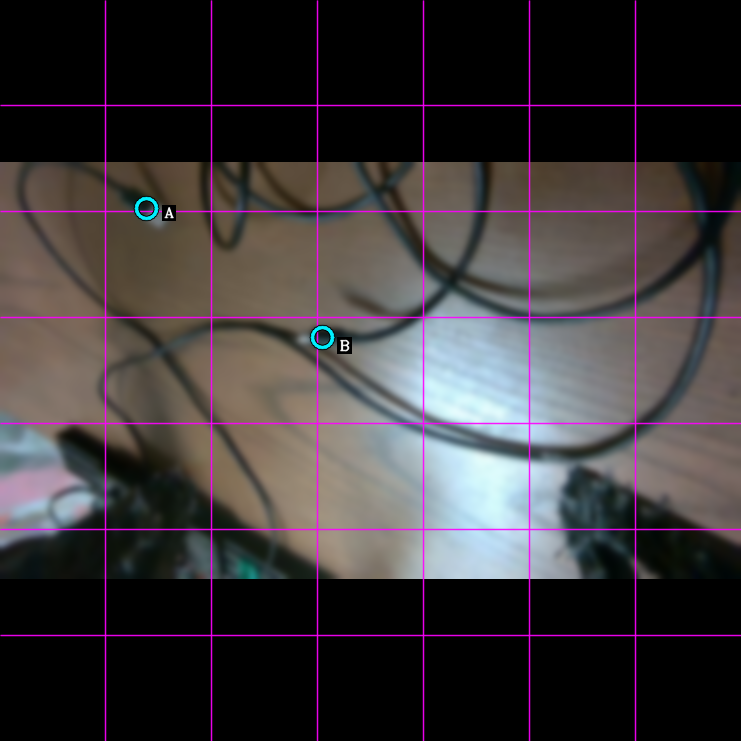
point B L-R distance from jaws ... 2.5 centimetres left
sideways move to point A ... 15.8 centimetres left
